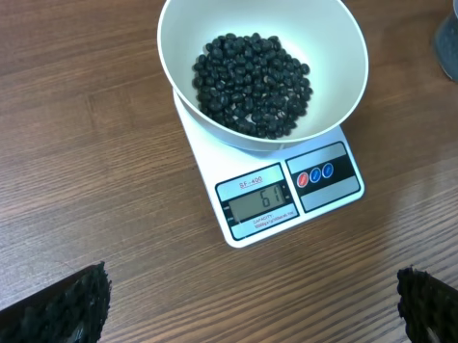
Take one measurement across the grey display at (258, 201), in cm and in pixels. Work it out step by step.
True span: about 4.9 cm
Opposite edges: (233, 212), (281, 193)
Span in the image = sqrt((281 - 233)^2 + (212 - 193)^2) = 52 px
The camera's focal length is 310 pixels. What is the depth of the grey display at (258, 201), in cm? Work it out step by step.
Depth = focal length * true span / span in the image = 310 * 4.9 / 52 = 29.2 cm
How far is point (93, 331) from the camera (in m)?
0.087
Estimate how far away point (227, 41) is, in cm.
29.5
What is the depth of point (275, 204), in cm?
29.6
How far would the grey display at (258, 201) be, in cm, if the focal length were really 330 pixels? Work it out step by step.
Depth = focal length * true span / span in the image = 330 * 4.9 / 52 = 31.1 cm
